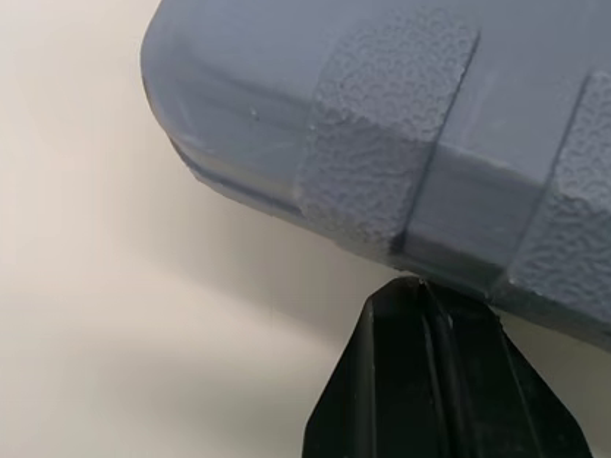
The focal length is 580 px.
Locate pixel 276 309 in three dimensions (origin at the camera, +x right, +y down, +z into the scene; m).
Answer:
(-0.005, 0.014, 0.103)

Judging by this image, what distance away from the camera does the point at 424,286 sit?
3.18 inches

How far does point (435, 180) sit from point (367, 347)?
24 millimetres

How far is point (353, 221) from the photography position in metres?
0.063

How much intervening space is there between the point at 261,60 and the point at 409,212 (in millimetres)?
23

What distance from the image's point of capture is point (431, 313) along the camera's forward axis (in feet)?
0.249

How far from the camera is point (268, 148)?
0.064 metres

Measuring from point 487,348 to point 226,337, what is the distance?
0.168 ft

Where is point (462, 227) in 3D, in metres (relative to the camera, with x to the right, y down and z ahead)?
(0.017, 0.000, 0.060)

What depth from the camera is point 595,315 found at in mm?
59

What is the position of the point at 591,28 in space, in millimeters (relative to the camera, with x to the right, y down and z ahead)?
(30, -21, 58)

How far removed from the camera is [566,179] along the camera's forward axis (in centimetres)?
5.6

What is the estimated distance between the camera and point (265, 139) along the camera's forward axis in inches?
2.51

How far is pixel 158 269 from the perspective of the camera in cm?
10.7

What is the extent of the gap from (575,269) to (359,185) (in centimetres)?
2.4

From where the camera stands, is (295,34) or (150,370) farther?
(150,370)

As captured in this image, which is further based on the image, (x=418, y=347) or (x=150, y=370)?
(x=150, y=370)

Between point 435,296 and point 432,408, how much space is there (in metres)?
0.019

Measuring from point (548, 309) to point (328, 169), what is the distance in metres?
0.030

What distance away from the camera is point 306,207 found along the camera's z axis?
65mm
